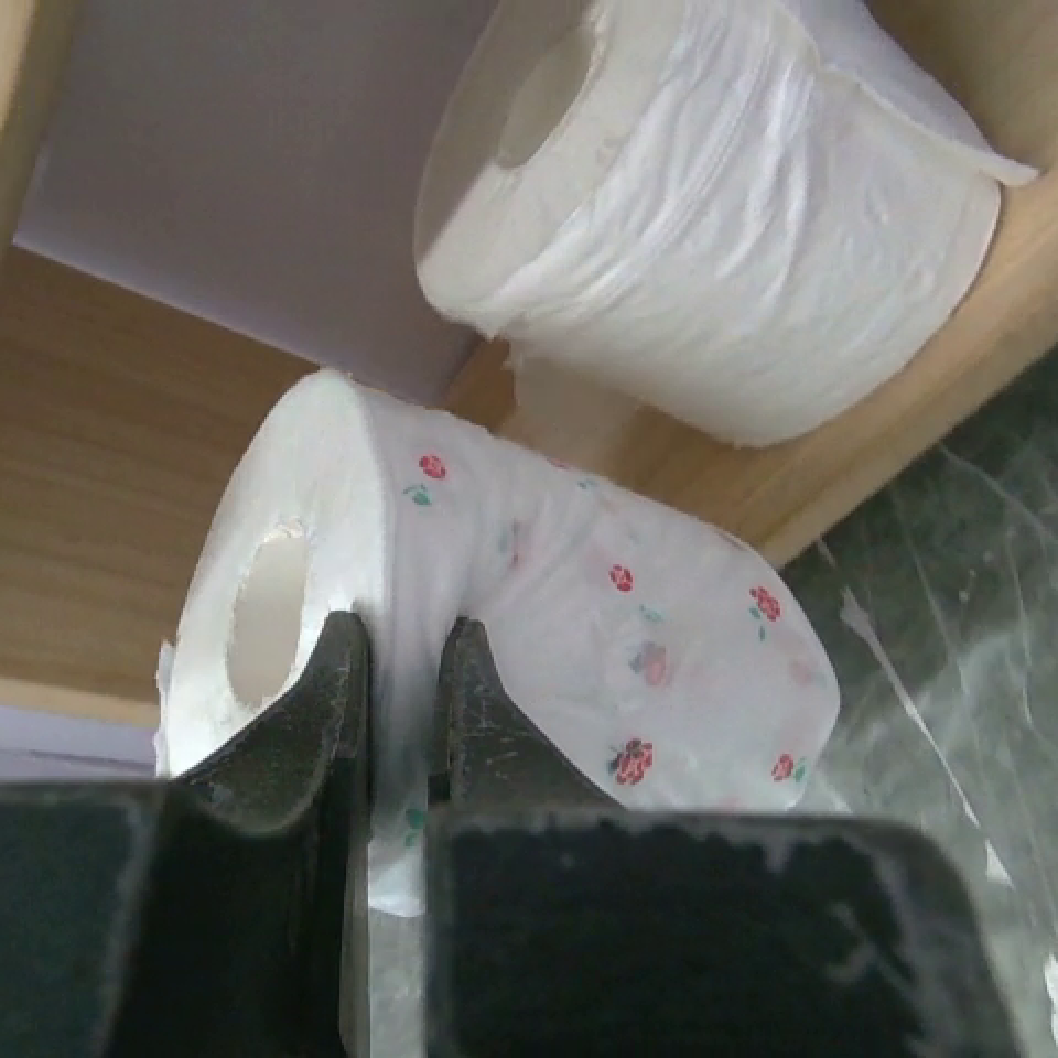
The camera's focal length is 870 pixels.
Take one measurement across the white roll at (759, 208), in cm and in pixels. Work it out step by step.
Real span ≈ 14.4 cm
Endpoints: (453, 97), (969, 285)
Apparent span = √((969 − 453)² + (285 − 97)²) = 549 px
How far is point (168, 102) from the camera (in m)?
0.326
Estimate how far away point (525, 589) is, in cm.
15.6
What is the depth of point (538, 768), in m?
0.083
